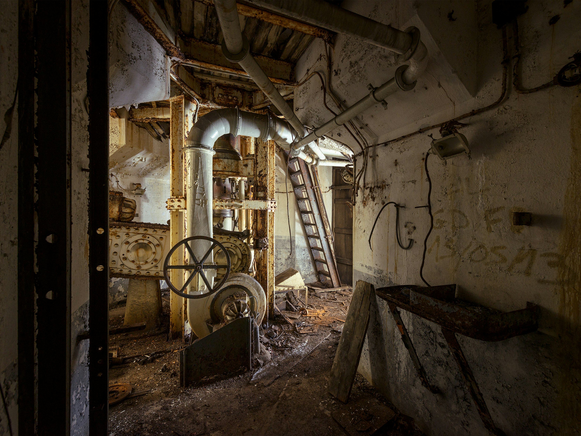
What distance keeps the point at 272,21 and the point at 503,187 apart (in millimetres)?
2143

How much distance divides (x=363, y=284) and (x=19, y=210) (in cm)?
256

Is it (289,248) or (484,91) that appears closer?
(484,91)

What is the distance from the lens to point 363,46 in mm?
1900

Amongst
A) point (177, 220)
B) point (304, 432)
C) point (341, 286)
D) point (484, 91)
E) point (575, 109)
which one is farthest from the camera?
point (341, 286)

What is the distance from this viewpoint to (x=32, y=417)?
934 millimetres

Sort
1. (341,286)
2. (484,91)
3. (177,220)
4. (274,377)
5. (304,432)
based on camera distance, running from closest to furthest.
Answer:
(484,91), (304,432), (274,377), (177,220), (341,286)

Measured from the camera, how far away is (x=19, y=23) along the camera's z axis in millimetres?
906

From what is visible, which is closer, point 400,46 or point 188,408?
point 400,46

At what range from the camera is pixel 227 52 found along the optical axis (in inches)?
71.3

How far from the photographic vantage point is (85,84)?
1136 mm

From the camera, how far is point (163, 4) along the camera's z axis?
2.21m

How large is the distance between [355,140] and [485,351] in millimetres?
2135

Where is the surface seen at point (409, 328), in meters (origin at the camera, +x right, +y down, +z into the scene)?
(1.02, 0.94, 2.14)

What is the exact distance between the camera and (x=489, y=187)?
60.5 inches

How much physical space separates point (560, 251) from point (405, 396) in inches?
67.3

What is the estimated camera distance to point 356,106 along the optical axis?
7.05 feet

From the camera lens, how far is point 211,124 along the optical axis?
3.13m

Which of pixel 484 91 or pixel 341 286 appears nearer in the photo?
pixel 484 91

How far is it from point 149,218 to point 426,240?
561cm

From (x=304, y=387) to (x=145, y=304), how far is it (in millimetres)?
2830

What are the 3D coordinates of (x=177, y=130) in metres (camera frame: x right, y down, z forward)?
(-1.60, -1.24, 3.60)

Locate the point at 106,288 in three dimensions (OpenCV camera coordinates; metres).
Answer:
(-0.88, 0.33, 1.22)
